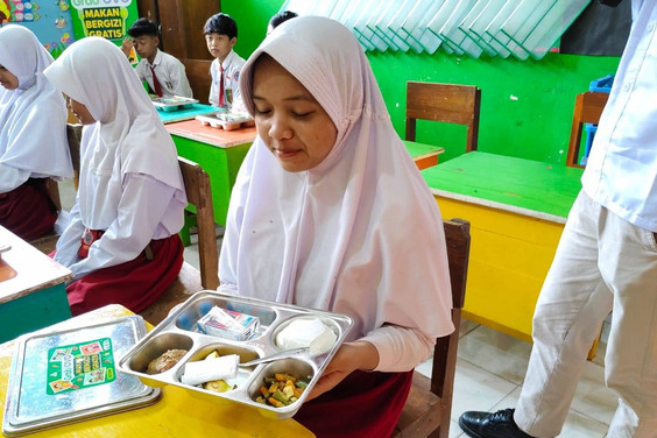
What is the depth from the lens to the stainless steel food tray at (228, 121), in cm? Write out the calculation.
Edges: (196, 117), (253, 124)
True size across the line of sight: about 34.9 cm
Apparent size = sqrt((253 - 196)^2 + (124 - 117)^2) = 57 px
Focal length: about 520 px
Distance from the camera = focal length * true size / apparent size = 520 * 34.9 / 57 = 318.4 cm
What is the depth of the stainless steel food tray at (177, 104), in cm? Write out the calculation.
Edges: (153, 105), (197, 101)
True size across the line of sight: about 31.8 cm
Apparent size = sqrt((197 - 153)^2 + (105 - 101)^2) = 44 px
Distance from the camera = focal length * true size / apparent size = 520 * 31.8 / 44 = 375.8 cm
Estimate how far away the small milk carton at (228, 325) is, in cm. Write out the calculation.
Edges: (201, 317), (257, 332)
True size across the line of sight: about 9.6 cm
Apparent size = sqrt((257 - 201)^2 + (332 - 317)^2) = 58 px
Distance from the camera = focal length * true size / apparent size = 520 * 9.6 / 58 = 86.1 cm
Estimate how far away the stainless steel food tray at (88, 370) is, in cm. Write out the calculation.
Edges: (1, 426), (161, 389)
True size across the line of sight: about 26.2 cm
Apparent size = sqrt((161 - 1)^2 + (426 - 389)^2) = 164 px
Distance from the camera = focal length * true size / apparent size = 520 * 26.2 / 164 = 83.1 cm
